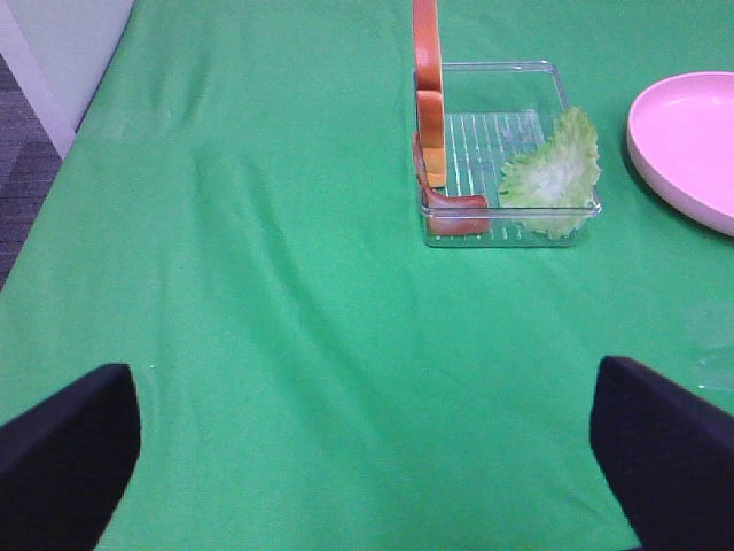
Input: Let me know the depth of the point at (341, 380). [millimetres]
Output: 388 mm.
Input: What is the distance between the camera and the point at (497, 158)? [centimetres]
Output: Depth: 52.4 cm.
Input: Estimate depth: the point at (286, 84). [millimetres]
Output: Depth: 602 mm.
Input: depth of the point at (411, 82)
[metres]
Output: It's about 0.601 m away.
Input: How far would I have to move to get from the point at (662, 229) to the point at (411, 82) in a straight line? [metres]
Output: Roughly 0.285 m in a straight line.
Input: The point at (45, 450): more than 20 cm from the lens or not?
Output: no
